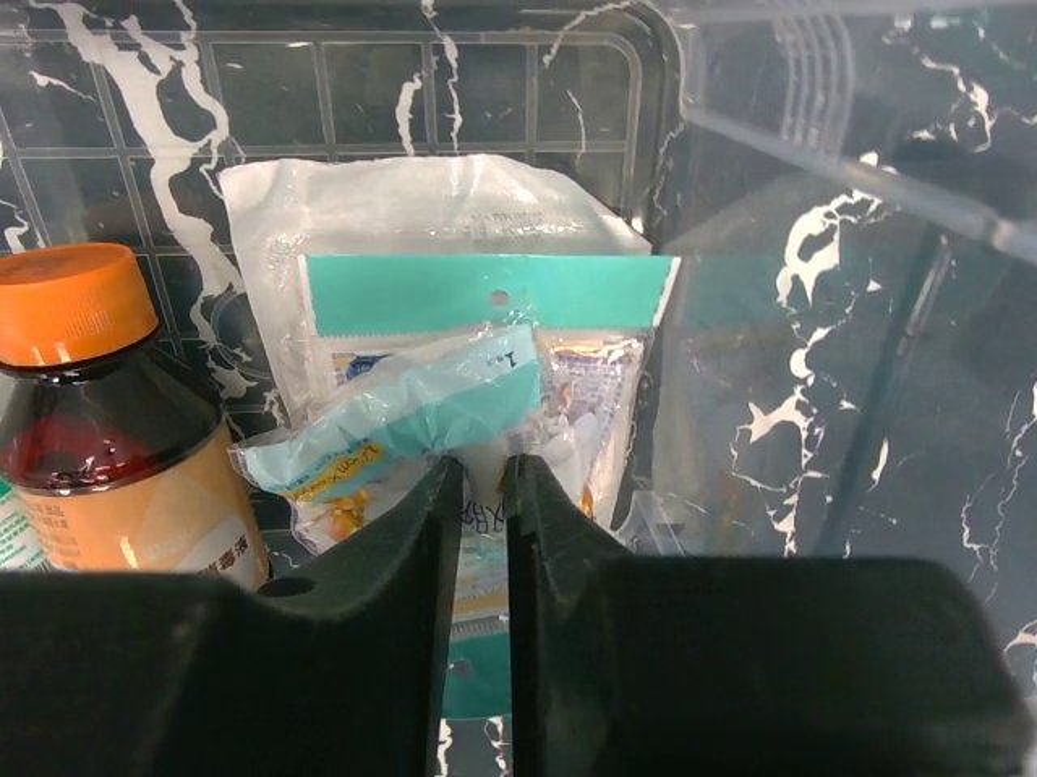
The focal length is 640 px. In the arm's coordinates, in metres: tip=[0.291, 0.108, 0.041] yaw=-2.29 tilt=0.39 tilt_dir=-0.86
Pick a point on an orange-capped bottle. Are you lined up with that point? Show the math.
Orange-capped bottle: pixel (114, 433)
Where the gripper would land: (485, 466)
Error right in the image ≈ -0.074 m
Error up in the image ≈ 0.018 m
Image right, in the arm's axes = (cos(yaw), sin(yaw)) = (cos(-2.29), sin(-2.29)) = (-0.659, -0.752)
Image up, in the arm's axes = (-sin(yaw), cos(yaw)) = (0.752, -0.659)
Move = error right * image right + error up * image up = -0.074 * (-0.659, -0.752) + 0.018 * (0.752, -0.659) = (0.062, 0.044) m
Goal = tip + move = (0.291, 0.108) + (0.062, 0.044) = (0.353, 0.152) m
Distance to move = sqrt(0.062^2 + 0.044^2) = 0.076 m
Lined up (within 0.02 m)? 0.076 >= 0.02, so no
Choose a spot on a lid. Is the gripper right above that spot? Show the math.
Lid: pixel (73, 300)
Where the gripper would land: (485, 466)
Error right in the image ≈ -0.076 m
Error up in the image ≈ 0.044 m
Image right, in the arm's axes = (cos(yaw), sin(yaw)) = (cos(-2.29), sin(-2.29)) = (-0.659, -0.752)
Image up, in the arm's axes = (-sin(yaw), cos(yaw)) = (0.752, -0.659)
Move = error right * image right + error up * image up = -0.076 * (-0.659, -0.752) + 0.044 * (0.752, -0.659) = (0.083, 0.028) m
Goal = tip + move = (0.291, 0.108) + (0.083, 0.028) = (0.374, 0.136) m
Distance to move = sqrt(0.083^2 + 0.028^2) = 0.088 m
Lined up (within 0.02 m)? 0.088 >= 0.02, so no
